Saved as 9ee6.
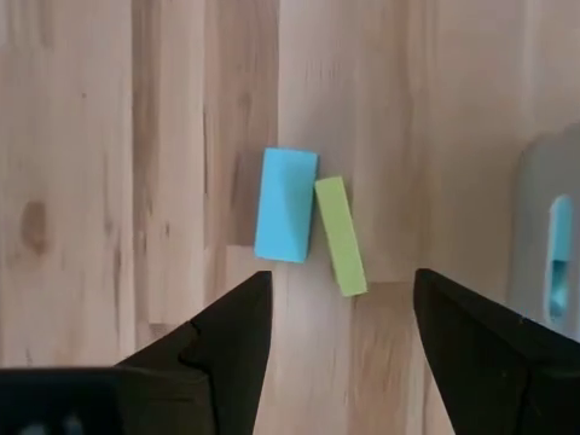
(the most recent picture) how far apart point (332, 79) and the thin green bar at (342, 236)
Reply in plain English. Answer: Around 9.1 cm.
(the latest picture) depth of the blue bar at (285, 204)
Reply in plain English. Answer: Around 21.5 cm.
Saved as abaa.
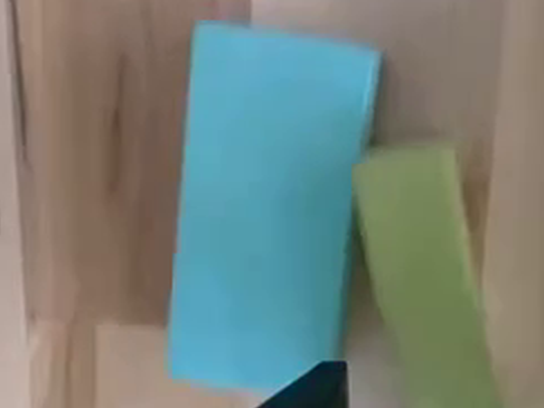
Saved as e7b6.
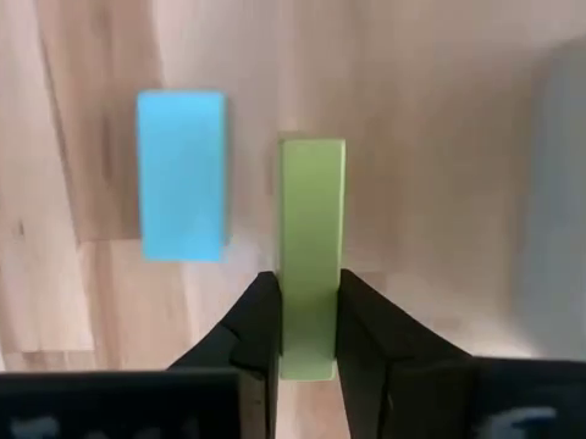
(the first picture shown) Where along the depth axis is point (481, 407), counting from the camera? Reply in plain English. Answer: It's roughly 7.0 cm from the lens.
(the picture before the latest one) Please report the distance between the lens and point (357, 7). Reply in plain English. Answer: Maybe 12.8 cm.
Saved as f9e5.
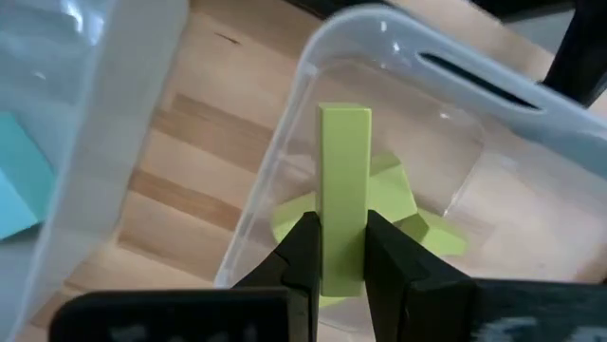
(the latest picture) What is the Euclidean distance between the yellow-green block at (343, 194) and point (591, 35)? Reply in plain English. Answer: Roughly 15.5 cm in a straight line.
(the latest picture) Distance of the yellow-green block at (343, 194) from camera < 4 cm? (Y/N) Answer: N.
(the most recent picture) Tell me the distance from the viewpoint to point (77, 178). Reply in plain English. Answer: 12.6 cm.
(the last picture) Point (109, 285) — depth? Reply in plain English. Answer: It's 21.7 cm away.
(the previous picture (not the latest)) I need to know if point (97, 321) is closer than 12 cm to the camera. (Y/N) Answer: N.
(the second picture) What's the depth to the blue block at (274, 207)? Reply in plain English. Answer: It's roughly 12.3 cm from the lens.
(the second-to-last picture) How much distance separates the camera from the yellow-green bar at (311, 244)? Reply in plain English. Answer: Looks like 9.0 cm.
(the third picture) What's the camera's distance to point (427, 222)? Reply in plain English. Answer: About 16.0 cm from the camera.
